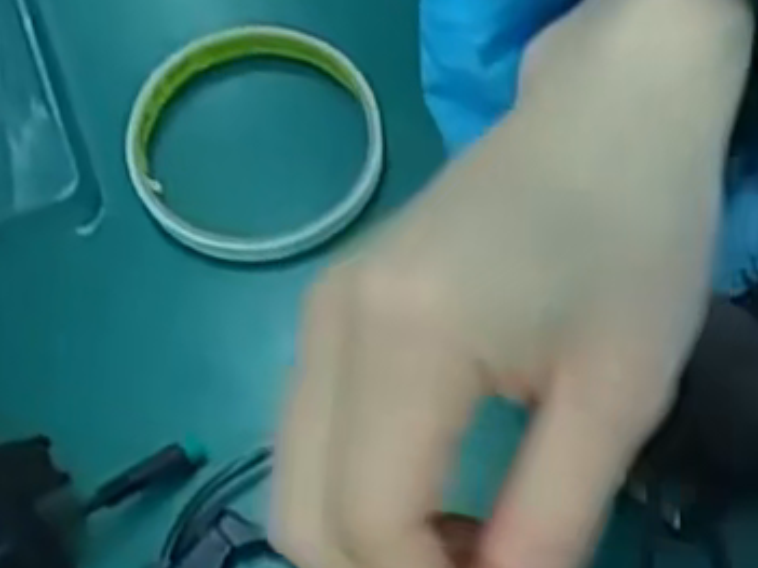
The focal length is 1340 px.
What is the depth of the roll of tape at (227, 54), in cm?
44.8
